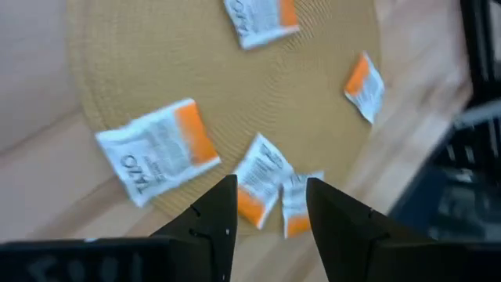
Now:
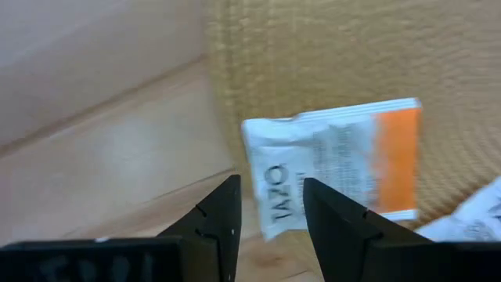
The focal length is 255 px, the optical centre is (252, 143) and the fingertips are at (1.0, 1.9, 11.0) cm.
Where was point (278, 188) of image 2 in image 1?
[134, 169]
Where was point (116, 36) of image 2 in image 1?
out of view
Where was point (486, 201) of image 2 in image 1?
[256, 146]
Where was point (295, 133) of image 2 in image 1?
[132, 132]
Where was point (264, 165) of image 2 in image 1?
[118, 157]
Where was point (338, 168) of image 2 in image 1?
[166, 146]
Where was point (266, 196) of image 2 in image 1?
[128, 176]
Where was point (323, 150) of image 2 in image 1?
[153, 138]
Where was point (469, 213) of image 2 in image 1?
[251, 155]
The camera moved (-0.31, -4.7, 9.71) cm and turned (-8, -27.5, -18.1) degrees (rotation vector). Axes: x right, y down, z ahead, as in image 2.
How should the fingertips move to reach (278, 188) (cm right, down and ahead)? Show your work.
Same point in image 1: (134, 169)
Lens distortion: small
Without the rotation = (134, 169) rotated by (8, 27.5, 18.1) degrees = (266, 116)
Shift in y = 116 - 188 = -72 px
Pixels from centre = 116 - 143 = -27 px
Depth = (focal length * move down - pixels from centre * move ahead) / shift = (255 * (-4.7) - (-27) * 9.71) / (-72) = (-1198.5 - (-262.17)) / (-72) = -936.33 / (-72) = 13.0 cm
Right of the camera = (x - centre x) * depth / focal length = (278 - 252) * 13.0 / 255 = 1.3 cm
Down from the camera = (y - centre y) * depth / focal length = (188 - 143) * 13.0 / 255 = 2.3 cm
From the fingertips = (right, down, depth) - fingertips = (1.3, 2.3, 13.0) - (1.0, 1.9, 11.0) = (0.3, 0.4, 2.0) cm
Would the fingertips close on that exact spot? no
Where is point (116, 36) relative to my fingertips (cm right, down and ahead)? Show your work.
Same point in image 1: out of view, so can't triangulate
Estimated depth: about 10.7 cm
Right of the camera = (x - centre x) * depth / focal length = (116 - 252) * 10.7 / 255 = -5.7 cm
Down from the camera = (y - centre y) * depth / focal length = (36 - 143) * 10.7 / 255 = -4.5 cm
From the fingertips = (right, down, depth) - fingertips = (-5.7, -4.5, 10.7) - (1.0, 1.9, 11.0) = (-6.7, -6.4, -0.3) cm
Would the fingertips close on that exact spot? no
